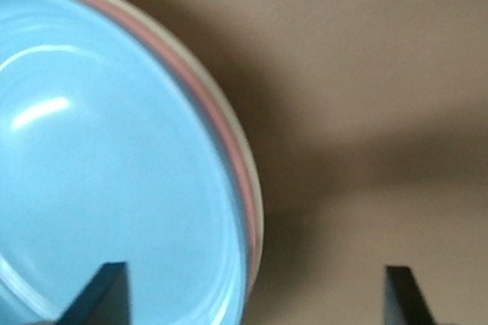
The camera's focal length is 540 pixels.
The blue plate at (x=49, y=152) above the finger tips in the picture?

Yes.

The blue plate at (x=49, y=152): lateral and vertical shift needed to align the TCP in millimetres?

Move the gripper 104 millimeters left and 21 millimeters up.

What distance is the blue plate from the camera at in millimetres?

The camera is 252 millimeters from the blue plate.

